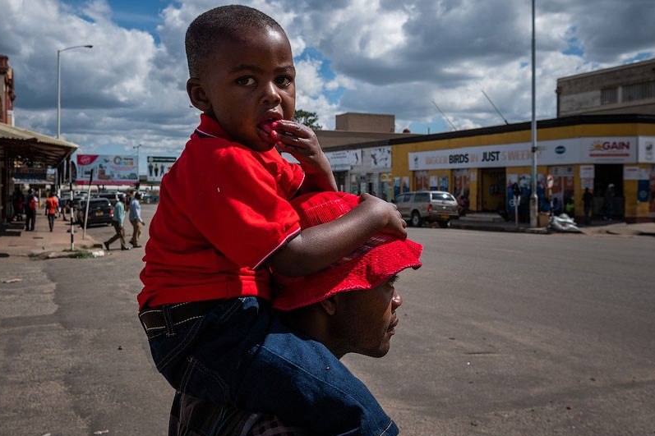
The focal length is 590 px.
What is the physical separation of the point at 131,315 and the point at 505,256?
961cm

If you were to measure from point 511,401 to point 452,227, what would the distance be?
80.1 feet

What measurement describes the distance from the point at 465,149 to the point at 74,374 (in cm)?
3261

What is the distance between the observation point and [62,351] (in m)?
5.86

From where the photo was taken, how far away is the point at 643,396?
4.86 m

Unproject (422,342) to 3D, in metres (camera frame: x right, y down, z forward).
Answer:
(0.99, 1.31, 6.34)

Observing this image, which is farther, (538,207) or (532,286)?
(538,207)

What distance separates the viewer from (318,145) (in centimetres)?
156

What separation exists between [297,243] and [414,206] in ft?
88.9

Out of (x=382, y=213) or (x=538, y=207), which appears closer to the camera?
(x=382, y=213)

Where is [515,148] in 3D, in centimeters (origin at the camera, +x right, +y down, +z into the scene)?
(1003, -377, 3214)

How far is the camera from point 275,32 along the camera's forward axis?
1.52 meters

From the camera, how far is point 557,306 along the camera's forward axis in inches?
324

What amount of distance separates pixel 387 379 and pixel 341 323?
12.7ft

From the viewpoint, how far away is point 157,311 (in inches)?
55.4

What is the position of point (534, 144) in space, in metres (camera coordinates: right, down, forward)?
(9.10, -3.25, 26.55)

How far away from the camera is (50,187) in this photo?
62318 millimetres

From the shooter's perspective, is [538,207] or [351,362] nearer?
[351,362]

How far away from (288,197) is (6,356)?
17.5ft

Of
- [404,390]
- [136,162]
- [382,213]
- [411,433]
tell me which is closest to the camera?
[382,213]

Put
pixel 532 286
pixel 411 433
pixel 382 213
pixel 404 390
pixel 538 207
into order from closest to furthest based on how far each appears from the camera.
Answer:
1. pixel 382 213
2. pixel 411 433
3. pixel 404 390
4. pixel 532 286
5. pixel 538 207

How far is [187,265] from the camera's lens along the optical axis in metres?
1.39

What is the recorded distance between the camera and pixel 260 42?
147 centimetres
